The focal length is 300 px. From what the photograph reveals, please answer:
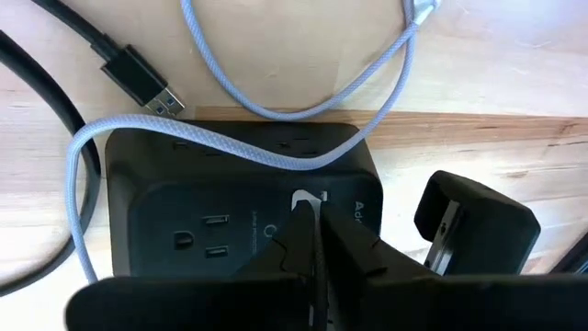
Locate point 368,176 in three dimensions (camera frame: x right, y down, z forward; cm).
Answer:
(3.2, 0.5, 12.7)

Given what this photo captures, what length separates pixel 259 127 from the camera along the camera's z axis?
146mm

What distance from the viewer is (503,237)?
11.7 cm

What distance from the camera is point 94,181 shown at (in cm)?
14.1

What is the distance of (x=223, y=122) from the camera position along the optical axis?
0.14 meters

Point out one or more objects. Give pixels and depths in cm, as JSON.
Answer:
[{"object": "loose black USB plug", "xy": [145, 82], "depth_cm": 12.2}]

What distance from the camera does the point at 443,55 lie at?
16.2cm

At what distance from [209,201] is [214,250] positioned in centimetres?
1.9

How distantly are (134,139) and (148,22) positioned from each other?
47mm

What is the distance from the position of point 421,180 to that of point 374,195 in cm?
10.4

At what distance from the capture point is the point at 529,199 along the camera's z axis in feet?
0.90

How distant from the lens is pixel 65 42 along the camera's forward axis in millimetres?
112

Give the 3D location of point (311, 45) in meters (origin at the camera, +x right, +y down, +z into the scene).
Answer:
(0.009, -0.055, 0.139)

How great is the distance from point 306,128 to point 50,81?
0.11 m

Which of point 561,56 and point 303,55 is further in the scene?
point 561,56

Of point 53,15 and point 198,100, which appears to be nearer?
point 53,15

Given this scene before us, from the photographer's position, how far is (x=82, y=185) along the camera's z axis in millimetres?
145

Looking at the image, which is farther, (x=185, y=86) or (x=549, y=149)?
(x=549, y=149)
